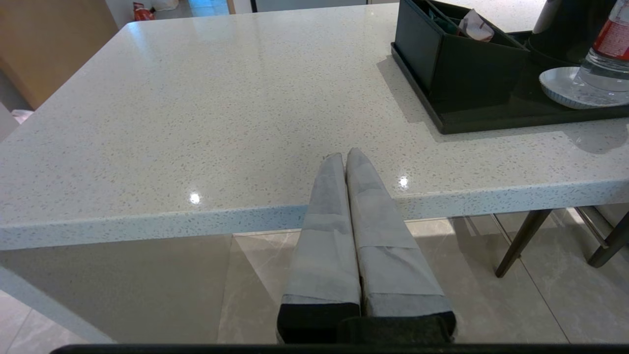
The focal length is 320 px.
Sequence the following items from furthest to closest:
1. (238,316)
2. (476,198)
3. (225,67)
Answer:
(238,316) > (225,67) > (476,198)

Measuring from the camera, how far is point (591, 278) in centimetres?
108.9

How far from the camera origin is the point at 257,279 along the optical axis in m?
1.14

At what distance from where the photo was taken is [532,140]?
27.9 centimetres

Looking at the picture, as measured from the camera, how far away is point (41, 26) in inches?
55.73

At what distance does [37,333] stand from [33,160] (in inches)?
43.75

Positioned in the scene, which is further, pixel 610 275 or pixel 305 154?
pixel 610 275

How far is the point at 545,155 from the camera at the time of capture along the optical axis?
10.32 inches

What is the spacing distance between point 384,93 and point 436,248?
0.98 metres

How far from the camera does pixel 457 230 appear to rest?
4.066ft

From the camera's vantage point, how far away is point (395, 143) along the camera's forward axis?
0.29m

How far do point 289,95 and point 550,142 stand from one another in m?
0.26

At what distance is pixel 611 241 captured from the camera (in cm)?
106.2

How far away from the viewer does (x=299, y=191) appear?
0.25 meters

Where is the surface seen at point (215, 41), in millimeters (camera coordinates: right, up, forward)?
(-154, 213, 494)

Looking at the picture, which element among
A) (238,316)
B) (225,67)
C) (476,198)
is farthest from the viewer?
(238,316)

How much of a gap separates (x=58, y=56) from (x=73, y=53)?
0.12 meters

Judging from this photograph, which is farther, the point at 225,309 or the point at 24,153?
the point at 225,309

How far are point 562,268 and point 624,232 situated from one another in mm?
211

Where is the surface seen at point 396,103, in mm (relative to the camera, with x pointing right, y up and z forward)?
(87, 80, 338)

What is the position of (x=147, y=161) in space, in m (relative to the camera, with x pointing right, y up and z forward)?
(-0.153, 0.016, 0.289)

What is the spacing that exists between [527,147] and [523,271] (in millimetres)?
1072

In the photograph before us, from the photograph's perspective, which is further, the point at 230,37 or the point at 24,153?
the point at 230,37
